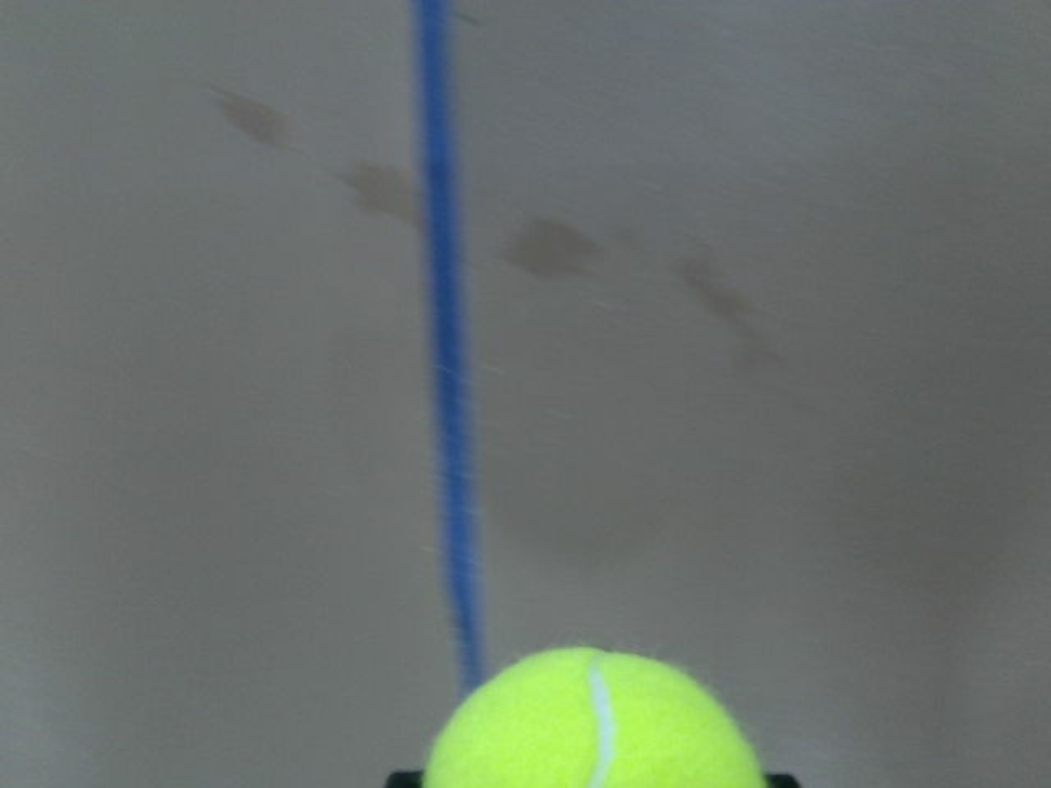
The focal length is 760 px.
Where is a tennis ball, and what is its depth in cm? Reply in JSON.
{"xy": [575, 718], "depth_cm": 13.5}
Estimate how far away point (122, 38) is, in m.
0.246
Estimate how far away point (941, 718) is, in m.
0.219
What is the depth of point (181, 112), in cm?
24.5
